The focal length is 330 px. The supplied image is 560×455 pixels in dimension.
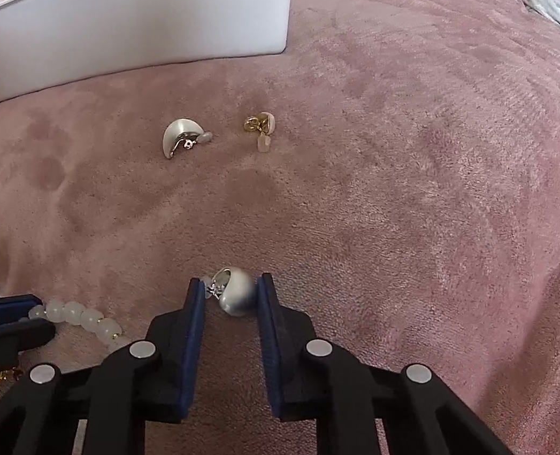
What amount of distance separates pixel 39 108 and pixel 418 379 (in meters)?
0.274

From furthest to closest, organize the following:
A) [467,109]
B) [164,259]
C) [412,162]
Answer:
[467,109] → [412,162] → [164,259]

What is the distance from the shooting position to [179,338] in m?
0.085

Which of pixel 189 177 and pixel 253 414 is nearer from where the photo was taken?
pixel 253 414

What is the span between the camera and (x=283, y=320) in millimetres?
96

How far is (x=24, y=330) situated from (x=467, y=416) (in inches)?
6.12

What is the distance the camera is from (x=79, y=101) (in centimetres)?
18.8

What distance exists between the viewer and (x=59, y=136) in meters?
0.175

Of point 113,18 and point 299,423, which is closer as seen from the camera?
point 299,423

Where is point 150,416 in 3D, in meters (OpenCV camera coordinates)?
(-0.029, 0.047, 0.065)

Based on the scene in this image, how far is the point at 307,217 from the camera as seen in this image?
0.485 ft

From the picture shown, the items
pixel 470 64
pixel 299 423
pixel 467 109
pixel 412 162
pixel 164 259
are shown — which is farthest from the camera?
pixel 470 64

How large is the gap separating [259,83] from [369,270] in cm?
13.9

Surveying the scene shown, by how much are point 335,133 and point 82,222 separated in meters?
0.146

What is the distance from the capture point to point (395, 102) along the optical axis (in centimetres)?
18.9

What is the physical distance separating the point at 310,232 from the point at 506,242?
10.5 cm

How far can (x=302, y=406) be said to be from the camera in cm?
7.1

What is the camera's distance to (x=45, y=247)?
142 millimetres

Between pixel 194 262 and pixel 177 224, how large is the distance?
2.4cm

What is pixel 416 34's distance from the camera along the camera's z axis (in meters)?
0.237

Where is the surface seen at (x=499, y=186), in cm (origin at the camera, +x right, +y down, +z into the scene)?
(12.5, -2.0, 15.4)

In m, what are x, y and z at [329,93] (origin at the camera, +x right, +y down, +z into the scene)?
(0.033, -0.084, 0.195)

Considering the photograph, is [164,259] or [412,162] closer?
[164,259]
